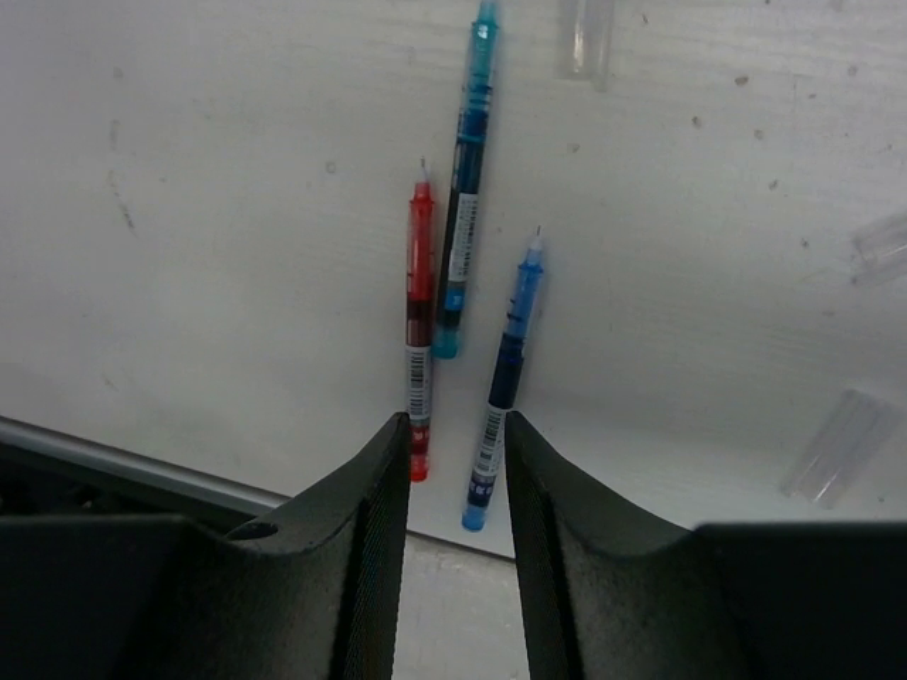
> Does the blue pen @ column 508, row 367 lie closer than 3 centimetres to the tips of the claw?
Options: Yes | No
No
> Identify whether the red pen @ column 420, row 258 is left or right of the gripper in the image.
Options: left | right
left
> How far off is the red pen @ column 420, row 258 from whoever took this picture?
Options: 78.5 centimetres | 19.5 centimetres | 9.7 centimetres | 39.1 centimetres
19.5 centimetres
